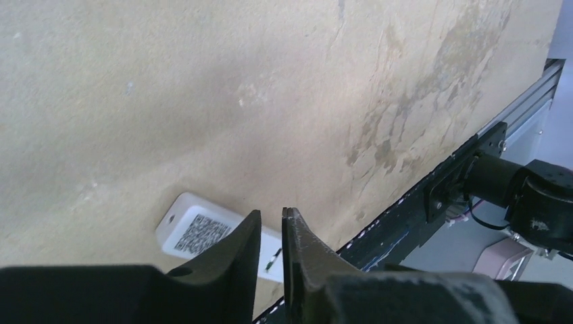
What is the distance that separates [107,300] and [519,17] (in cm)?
50.1

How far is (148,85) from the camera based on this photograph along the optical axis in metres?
0.153

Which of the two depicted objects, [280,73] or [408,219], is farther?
[408,219]

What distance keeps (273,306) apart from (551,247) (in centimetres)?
32.0

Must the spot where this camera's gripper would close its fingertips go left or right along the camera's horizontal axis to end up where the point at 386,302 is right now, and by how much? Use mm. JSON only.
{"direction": "right", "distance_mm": 18}

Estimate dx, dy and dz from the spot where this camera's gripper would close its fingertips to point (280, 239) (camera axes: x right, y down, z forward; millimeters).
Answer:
(-1, 35, 81)

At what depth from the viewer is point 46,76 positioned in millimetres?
129

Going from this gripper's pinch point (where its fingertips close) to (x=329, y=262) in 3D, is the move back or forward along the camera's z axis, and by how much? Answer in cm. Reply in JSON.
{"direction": "back", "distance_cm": 6.8}

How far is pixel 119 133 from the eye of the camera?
0.153 m

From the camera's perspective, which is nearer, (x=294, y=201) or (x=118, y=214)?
(x=118, y=214)

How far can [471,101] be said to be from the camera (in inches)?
14.85

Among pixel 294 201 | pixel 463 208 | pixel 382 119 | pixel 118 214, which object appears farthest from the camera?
pixel 463 208

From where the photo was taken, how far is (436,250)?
489 mm

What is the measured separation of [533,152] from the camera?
0.612m

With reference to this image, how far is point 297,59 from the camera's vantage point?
0.201m

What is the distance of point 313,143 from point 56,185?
0.169m

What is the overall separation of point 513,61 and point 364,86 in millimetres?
307

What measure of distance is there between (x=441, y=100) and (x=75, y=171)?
0.347m

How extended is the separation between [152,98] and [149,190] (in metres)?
0.055

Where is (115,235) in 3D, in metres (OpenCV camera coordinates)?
(-0.105, 0.042, 0.172)

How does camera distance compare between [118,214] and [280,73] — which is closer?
[118,214]

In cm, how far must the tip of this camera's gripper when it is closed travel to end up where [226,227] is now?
5.8

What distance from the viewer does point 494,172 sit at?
38.3 centimetres

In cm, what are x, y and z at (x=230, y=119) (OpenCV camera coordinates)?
(-3.9, -2.9, 18.8)

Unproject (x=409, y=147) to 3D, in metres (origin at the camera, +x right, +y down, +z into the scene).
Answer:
(0.134, -0.019, 0.328)

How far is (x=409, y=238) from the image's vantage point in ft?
1.327

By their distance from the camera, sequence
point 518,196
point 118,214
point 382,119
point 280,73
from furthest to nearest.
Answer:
point 518,196 → point 382,119 → point 280,73 → point 118,214
